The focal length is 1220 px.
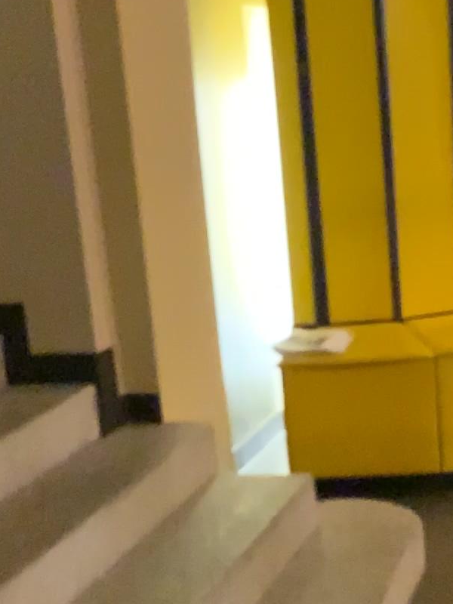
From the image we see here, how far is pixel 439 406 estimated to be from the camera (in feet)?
13.6

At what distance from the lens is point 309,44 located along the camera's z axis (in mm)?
4572

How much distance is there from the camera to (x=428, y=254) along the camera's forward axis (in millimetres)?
4672

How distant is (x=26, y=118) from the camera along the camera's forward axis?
3.46 meters

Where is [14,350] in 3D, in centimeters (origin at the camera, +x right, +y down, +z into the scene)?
(-63, 14, 360)

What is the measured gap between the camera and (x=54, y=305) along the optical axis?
11.8 ft

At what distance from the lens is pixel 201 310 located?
3.98m

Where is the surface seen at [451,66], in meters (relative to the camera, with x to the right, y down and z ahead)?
(0.83, -0.87, 4.64)

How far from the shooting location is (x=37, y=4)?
340 centimetres

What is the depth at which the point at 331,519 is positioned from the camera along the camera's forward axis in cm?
359

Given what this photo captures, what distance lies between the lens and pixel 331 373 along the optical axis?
13.6 ft
